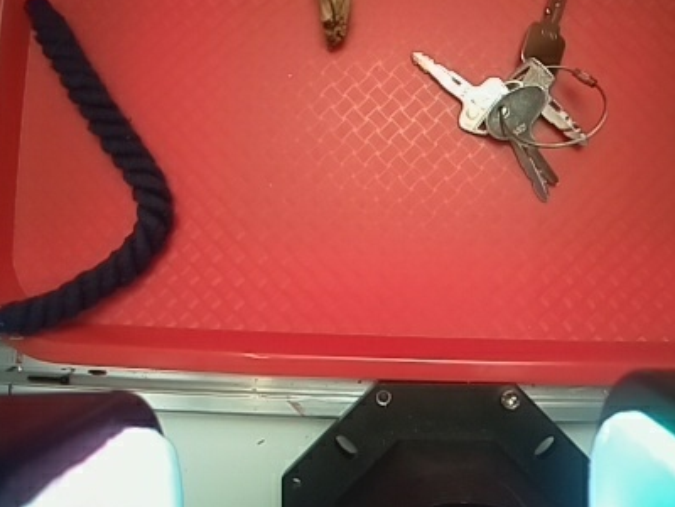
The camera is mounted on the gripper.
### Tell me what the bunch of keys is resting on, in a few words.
A red tray

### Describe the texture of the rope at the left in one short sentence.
The rope has thick strands twisted in a spiral.

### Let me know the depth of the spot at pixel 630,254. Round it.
Depth: 27 cm.

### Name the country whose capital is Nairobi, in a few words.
Kenya

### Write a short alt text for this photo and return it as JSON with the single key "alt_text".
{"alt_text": "A bunch of keys and a dark twisted rope on a red tray, seen from above a robot gripper"}

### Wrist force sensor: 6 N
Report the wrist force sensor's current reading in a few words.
6 N

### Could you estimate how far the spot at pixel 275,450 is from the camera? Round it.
It's 29 cm away.

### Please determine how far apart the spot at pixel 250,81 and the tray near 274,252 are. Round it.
My estimate is 9 cm.

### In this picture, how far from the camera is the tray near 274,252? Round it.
About 28 cm from the camera.

